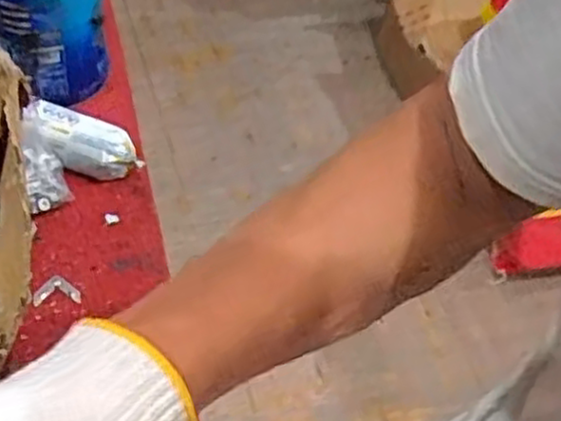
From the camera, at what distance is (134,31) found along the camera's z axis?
1552 millimetres

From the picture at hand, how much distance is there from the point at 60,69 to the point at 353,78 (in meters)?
1.129

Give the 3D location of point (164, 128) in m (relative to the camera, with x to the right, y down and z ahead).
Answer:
(-0.245, -0.172, 1.544)

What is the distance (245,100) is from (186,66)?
14.8 cm

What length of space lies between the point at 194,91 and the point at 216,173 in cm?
19.0

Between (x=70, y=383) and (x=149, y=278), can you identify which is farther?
(x=149, y=278)

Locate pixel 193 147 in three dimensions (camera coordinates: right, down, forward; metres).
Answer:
(-0.186, -0.132, 1.556)

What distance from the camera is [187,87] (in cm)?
159.6

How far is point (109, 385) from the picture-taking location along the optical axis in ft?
0.886

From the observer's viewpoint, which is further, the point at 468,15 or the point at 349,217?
the point at 468,15

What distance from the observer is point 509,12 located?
0.349 m

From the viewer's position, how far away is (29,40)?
60.8 centimetres

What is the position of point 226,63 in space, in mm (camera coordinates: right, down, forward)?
(-123, -328, 1654)

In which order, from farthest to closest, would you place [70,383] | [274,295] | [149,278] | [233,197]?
[233,197], [149,278], [274,295], [70,383]

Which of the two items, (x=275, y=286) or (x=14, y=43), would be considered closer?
(x=275, y=286)

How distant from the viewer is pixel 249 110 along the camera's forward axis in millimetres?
1628

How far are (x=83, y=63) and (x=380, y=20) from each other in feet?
3.981

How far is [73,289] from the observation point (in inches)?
22.78

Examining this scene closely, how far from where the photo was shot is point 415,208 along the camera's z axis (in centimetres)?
37.3

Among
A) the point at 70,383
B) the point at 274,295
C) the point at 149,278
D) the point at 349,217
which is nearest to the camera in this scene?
the point at 70,383

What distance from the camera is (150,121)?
5.038 ft

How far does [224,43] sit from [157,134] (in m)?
0.289

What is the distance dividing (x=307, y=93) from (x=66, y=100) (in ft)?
3.423
